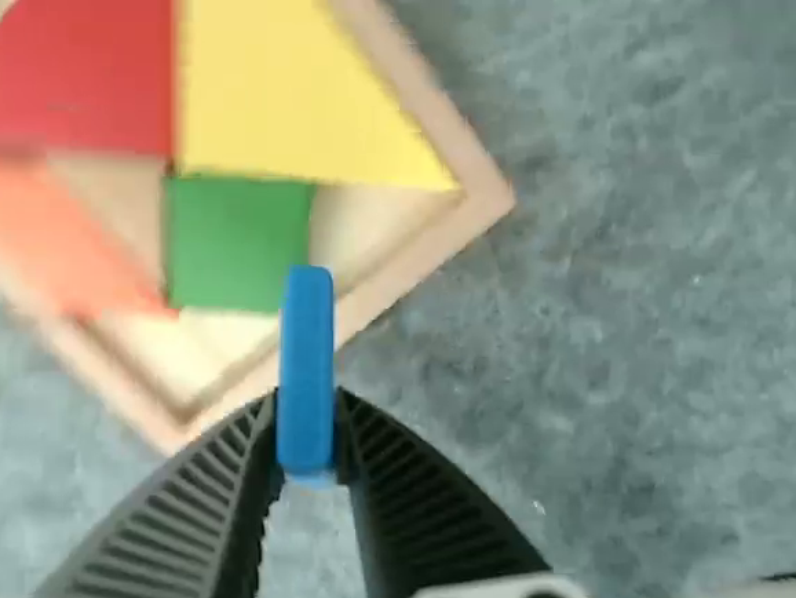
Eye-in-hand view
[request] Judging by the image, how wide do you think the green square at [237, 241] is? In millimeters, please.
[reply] About 37 millimeters
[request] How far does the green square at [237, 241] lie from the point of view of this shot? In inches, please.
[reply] About 6.4 inches
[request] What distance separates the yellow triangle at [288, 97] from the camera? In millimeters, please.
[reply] About 151 millimeters
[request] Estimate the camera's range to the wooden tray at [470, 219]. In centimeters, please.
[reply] About 15.9 centimeters
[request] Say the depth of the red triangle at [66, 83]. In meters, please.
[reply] About 0.153 meters
